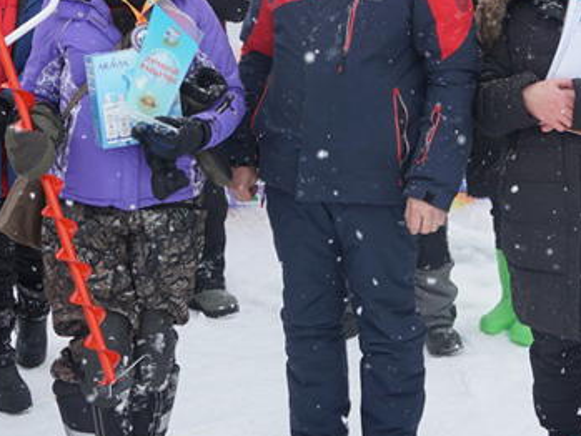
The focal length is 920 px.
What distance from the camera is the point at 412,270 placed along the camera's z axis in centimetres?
290

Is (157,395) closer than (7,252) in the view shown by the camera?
Yes

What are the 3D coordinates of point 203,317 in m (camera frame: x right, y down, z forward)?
(-0.43, 0.49, 4.67)

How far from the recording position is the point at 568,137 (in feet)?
8.32

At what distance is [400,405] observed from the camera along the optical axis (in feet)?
9.66

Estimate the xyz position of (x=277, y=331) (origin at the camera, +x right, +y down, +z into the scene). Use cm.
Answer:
(-6, 54, 449)

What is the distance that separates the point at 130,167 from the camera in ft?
8.71

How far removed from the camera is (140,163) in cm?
267

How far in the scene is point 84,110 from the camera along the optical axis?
2.64 m

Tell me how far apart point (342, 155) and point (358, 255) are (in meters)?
0.32

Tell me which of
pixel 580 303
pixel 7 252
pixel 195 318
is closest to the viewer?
pixel 580 303

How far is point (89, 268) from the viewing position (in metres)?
2.66

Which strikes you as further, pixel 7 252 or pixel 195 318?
pixel 195 318

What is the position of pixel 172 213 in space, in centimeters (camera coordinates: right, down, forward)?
(-35, -1, 274)

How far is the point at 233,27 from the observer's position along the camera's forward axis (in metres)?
5.63

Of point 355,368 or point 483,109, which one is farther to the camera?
point 355,368

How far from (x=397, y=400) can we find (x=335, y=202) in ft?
2.19

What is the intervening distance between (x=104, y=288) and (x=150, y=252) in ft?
0.54

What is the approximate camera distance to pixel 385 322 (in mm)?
2875

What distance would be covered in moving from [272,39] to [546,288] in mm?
1176

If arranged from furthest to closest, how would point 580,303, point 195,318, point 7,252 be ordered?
1. point 195,318
2. point 7,252
3. point 580,303

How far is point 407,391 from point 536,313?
0.52m

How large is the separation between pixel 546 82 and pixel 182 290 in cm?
122
